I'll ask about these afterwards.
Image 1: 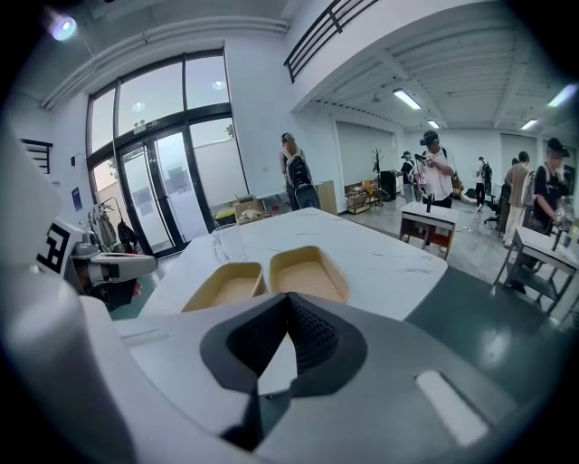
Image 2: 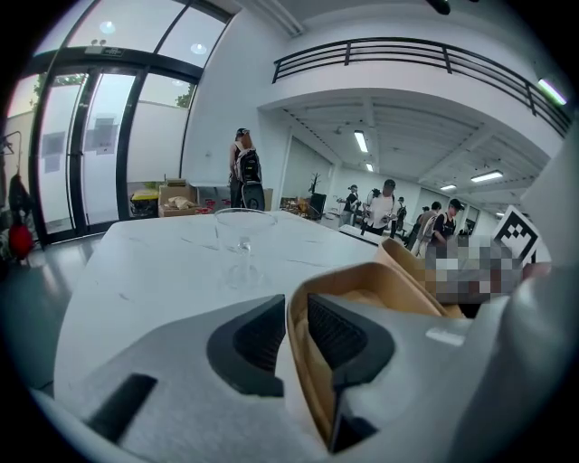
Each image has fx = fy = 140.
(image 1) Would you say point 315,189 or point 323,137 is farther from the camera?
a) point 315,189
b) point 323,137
b
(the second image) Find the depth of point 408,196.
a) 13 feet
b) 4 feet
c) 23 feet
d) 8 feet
a
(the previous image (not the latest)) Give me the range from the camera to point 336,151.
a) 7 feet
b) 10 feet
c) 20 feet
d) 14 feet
b
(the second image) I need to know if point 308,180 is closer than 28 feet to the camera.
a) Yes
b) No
a
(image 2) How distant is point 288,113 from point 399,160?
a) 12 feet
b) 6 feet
a
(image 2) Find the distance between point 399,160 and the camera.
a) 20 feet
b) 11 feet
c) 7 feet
b
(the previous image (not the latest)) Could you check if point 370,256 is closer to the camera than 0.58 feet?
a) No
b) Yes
a
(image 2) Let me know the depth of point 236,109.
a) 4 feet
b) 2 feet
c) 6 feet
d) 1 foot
c
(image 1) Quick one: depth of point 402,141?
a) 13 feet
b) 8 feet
a
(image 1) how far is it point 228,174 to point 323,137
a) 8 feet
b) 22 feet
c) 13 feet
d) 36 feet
a
